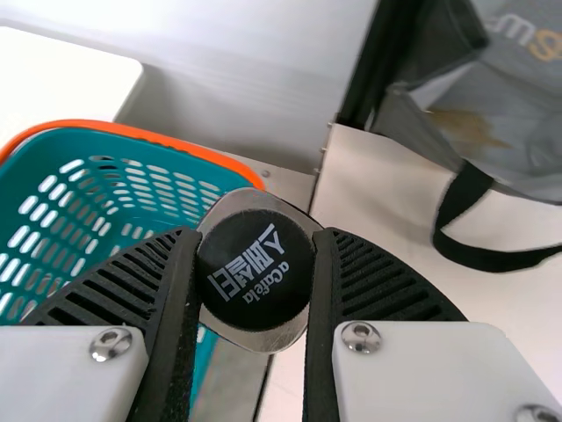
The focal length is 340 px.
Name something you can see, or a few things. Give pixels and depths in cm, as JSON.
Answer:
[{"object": "black-capped bottle", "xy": [255, 269], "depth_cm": 10.6}, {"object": "teal basket", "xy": [79, 211], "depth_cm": 43.9}]

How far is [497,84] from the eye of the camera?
1.599ft

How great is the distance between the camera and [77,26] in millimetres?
652

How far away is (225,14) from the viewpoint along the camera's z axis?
1.831 ft

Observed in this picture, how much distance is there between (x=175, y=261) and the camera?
10.2cm

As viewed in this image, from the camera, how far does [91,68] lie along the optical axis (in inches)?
24.50

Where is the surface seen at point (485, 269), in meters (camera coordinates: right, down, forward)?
(0.207, 0.065, 0.344)

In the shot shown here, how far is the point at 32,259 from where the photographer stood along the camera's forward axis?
38.9 cm

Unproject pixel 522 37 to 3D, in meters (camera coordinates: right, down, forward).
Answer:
(0.302, -0.210, 0.425)

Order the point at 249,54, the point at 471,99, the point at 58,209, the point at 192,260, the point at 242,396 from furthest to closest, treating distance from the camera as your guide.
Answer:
the point at 249,54 > the point at 471,99 > the point at 242,396 > the point at 58,209 > the point at 192,260

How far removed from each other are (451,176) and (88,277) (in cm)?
44.9

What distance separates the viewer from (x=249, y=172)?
1.208ft

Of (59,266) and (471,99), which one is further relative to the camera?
(471,99)

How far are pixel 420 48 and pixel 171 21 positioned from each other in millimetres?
449

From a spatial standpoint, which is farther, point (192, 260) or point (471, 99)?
point (471, 99)

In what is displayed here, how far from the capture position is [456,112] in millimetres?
512

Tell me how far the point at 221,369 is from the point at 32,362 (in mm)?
437

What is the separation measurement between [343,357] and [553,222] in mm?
494
